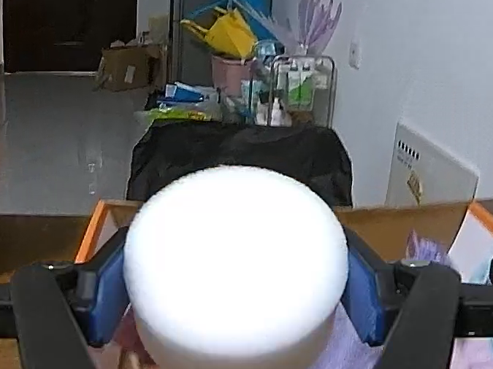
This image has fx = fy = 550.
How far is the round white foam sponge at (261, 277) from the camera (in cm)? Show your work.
Real size ≈ 5.1 cm
Endpoints: (125, 277), (346, 277)
Apparent size = 346 − 125 = 221 px
Distance from the camera = focal length × real size / apparent size = 550 × 5.1 / 221 = 12.7 cm
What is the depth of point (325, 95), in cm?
211.8
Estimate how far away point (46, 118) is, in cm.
342.5
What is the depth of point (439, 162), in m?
1.33
